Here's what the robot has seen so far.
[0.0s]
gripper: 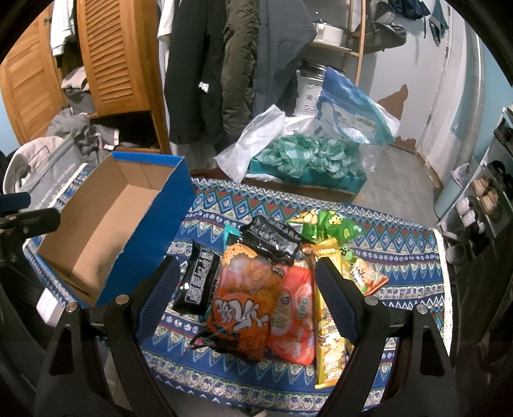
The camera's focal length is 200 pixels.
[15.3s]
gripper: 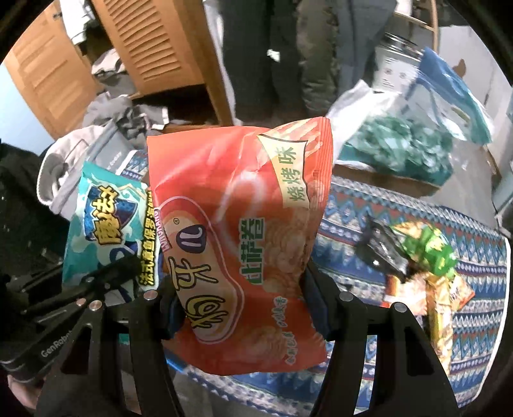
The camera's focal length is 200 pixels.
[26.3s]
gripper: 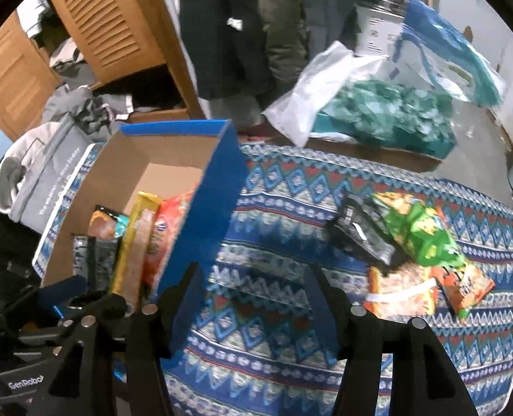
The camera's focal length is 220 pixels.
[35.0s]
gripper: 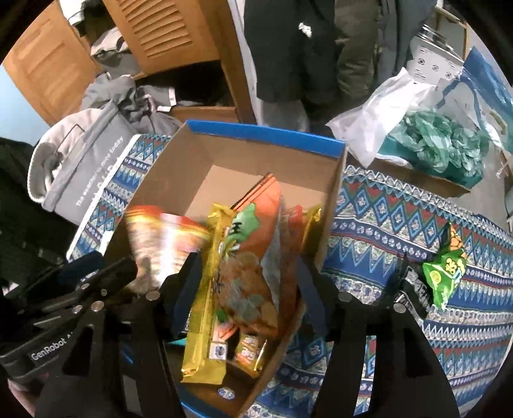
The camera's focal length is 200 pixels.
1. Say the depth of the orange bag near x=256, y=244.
approx. 17.8 cm
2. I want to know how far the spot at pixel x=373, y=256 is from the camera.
approx. 21.8 cm
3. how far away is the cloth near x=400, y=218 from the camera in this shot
approx. 23.0 cm
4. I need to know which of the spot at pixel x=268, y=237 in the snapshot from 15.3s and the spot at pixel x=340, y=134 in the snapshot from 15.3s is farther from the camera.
the spot at pixel x=340, y=134 in the snapshot from 15.3s
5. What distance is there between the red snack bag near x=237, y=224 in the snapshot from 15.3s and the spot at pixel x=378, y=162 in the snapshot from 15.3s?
approx. 41.3 cm
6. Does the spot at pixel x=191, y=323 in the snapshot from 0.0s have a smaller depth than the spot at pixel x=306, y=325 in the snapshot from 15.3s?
no
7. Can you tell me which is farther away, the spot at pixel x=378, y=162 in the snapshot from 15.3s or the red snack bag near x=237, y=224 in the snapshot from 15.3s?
the spot at pixel x=378, y=162 in the snapshot from 15.3s
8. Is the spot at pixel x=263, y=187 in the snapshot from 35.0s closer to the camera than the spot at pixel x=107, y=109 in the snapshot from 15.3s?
yes
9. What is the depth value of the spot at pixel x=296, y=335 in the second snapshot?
approx. 9.8 cm
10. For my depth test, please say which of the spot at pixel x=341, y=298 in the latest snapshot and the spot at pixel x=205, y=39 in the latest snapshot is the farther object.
the spot at pixel x=205, y=39 in the latest snapshot
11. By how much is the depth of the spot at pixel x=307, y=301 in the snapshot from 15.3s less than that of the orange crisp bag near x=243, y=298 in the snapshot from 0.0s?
12.3 cm
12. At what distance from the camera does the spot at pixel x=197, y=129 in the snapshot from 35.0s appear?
approx. 27.2 cm
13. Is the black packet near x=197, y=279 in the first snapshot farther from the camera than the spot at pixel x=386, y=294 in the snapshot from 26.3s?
yes
